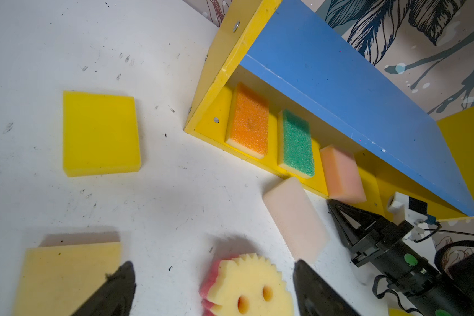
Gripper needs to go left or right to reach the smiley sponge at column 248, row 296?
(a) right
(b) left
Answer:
a
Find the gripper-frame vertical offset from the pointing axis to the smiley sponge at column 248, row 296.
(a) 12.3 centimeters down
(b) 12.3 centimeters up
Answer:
a
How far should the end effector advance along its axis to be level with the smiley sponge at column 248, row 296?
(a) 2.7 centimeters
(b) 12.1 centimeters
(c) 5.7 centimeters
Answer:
c
